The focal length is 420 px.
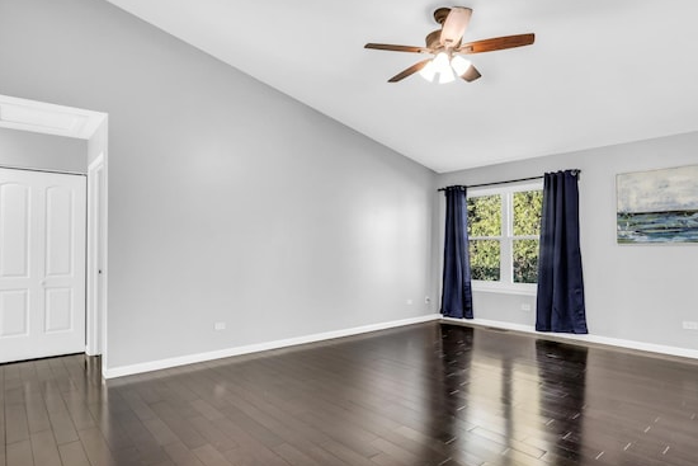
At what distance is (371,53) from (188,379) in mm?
3586

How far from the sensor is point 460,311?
268 inches

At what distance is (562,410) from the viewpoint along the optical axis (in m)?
3.16

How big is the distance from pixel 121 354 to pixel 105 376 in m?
0.22

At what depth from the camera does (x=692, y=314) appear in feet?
15.4

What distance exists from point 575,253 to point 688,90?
2.20 metres

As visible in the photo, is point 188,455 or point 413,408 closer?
point 188,455

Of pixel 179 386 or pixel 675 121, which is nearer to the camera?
pixel 179 386

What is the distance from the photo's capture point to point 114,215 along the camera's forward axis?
396 centimetres

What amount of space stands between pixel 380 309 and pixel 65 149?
4.56 meters

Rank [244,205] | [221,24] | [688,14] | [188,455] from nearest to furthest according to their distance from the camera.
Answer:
[188,455] < [688,14] < [221,24] < [244,205]

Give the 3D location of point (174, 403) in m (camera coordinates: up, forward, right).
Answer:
(-1.36, 3.25, -1.39)

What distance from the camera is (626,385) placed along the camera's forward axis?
12.3 ft

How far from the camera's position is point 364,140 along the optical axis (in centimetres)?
622

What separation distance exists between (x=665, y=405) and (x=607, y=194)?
114 inches

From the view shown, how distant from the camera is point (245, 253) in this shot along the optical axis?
191 inches

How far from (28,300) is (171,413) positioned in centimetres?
264

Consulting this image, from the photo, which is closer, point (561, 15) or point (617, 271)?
point (561, 15)

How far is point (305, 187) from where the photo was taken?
5.46 metres

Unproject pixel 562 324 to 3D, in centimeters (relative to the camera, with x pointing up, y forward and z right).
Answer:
(-123, 558, 286)

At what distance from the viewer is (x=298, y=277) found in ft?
17.5

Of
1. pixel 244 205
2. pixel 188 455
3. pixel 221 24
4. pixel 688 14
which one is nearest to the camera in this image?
pixel 188 455

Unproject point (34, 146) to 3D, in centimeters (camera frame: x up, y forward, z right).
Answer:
(94, 451, -343)
